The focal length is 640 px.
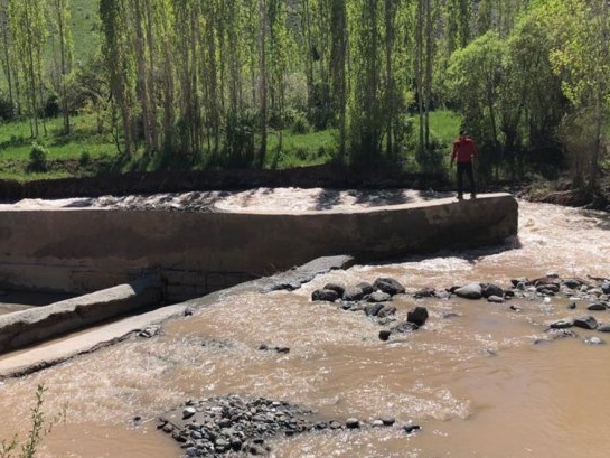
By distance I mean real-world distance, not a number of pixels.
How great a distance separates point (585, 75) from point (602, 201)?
3535 mm

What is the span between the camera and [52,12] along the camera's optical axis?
122 feet

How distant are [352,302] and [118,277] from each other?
19.4 ft

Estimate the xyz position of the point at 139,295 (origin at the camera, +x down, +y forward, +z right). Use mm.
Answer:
(1306, 12597, -3280)

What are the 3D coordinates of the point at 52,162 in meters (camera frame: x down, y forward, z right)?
(-2.55, 24.39, -9.76)

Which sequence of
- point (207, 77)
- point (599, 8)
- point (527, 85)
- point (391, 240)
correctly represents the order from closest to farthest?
point (391, 240)
point (599, 8)
point (527, 85)
point (207, 77)

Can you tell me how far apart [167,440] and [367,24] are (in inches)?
741

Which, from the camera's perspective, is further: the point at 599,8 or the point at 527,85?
the point at 527,85

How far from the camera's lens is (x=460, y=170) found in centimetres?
1431

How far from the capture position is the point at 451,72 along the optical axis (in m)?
22.1

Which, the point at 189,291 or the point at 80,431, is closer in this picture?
the point at 80,431

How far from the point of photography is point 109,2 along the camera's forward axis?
23.5 meters

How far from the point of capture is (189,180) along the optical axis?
23.1 metres

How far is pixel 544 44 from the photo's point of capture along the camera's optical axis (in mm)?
19817

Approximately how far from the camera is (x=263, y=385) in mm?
7517

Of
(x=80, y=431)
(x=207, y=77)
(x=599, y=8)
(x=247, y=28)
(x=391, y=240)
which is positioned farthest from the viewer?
(x=247, y=28)

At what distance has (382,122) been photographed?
22316 mm

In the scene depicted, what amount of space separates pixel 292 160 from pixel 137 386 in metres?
16.2

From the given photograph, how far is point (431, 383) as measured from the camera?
739cm

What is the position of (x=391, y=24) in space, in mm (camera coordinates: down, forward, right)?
(-7017, 22226, 2940)

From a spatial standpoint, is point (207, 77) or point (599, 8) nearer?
point (599, 8)

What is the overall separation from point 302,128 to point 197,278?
15894 millimetres

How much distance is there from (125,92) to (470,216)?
16.0 metres
